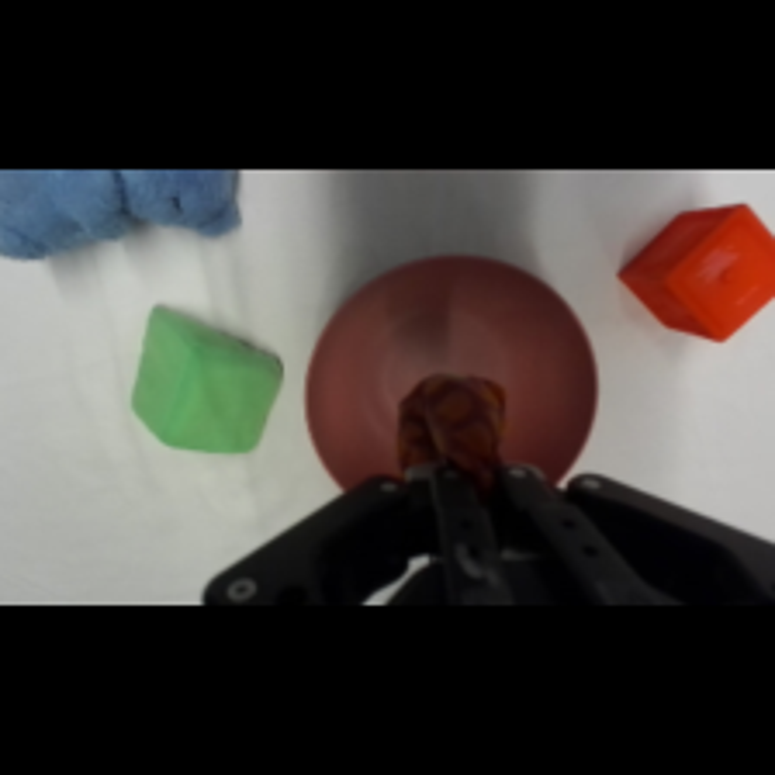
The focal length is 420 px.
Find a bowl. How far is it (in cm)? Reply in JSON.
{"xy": [389, 347], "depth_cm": 29.6}
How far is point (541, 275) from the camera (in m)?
0.29
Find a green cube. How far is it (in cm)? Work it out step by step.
Position in the image: (205, 378)
Endpoints: (141, 364), (269, 416)
Apparent size = √((269 − 141)² + (416 − 364)²) = 138 px
Real size ≈ 9.4 cm
Depth = focal length × real size / apparent size = 420 × 9.4 / 138 = 28.6 cm
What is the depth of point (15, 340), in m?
0.31
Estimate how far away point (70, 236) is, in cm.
25.6
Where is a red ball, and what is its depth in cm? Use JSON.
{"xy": [454, 416], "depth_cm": 13.1}
